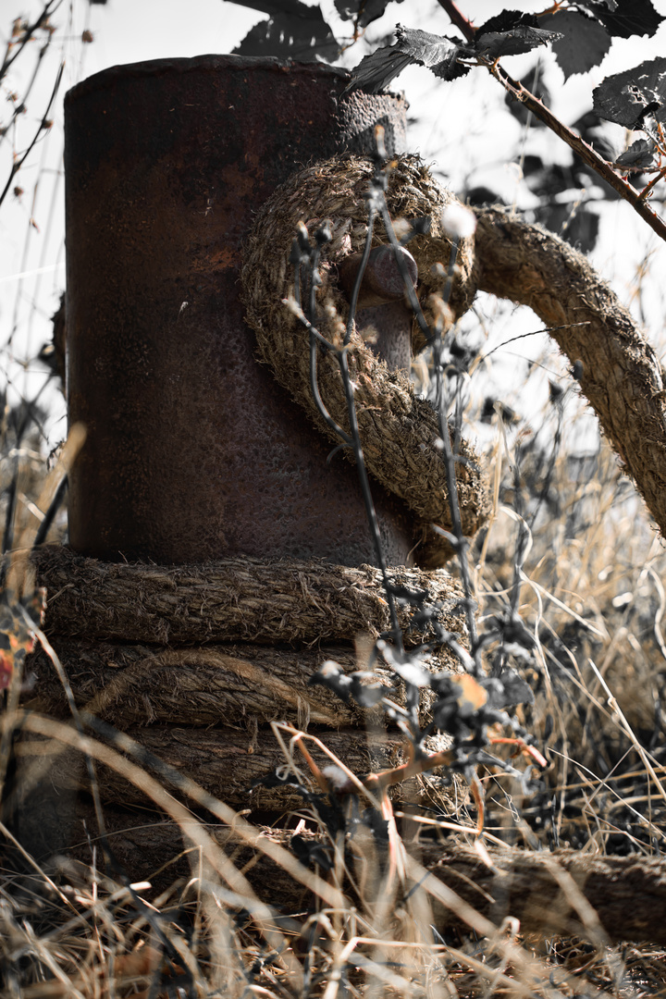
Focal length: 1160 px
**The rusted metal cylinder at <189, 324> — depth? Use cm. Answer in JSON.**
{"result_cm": 65.2}

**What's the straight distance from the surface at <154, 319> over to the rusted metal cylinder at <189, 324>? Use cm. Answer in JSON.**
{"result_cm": 2.2}

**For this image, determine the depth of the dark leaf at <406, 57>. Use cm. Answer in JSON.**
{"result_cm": 62.3}

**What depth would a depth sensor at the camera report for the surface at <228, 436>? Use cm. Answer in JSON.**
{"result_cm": 64.8}

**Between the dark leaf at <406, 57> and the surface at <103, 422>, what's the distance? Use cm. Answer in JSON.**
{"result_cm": 26.6}

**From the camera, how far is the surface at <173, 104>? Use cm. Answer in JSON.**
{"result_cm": 65.0}

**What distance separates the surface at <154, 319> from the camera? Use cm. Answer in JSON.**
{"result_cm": 65.8}

